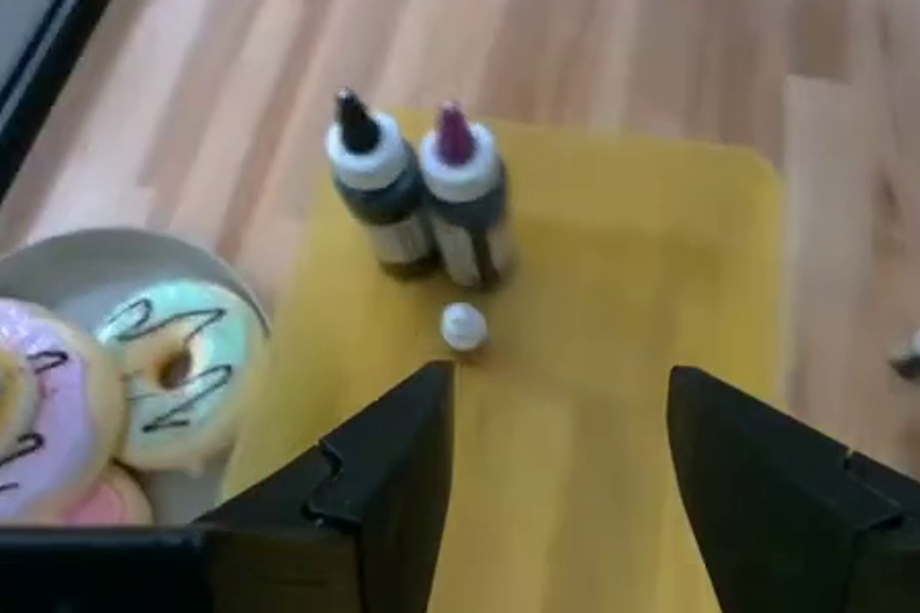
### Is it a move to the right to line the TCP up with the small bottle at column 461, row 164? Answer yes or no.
no

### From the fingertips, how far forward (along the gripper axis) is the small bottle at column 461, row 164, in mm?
138mm

